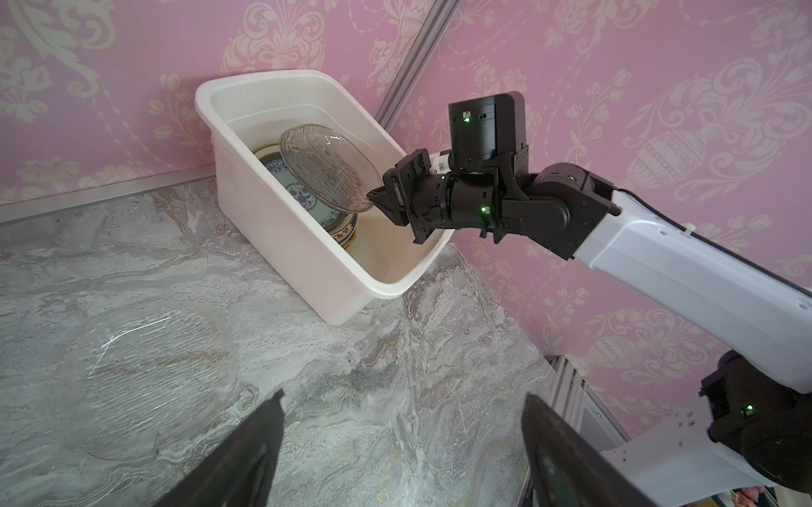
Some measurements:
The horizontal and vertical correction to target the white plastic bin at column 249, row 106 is 20.6 cm left and 7.6 cm up.
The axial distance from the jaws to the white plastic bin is 37.5 cm.
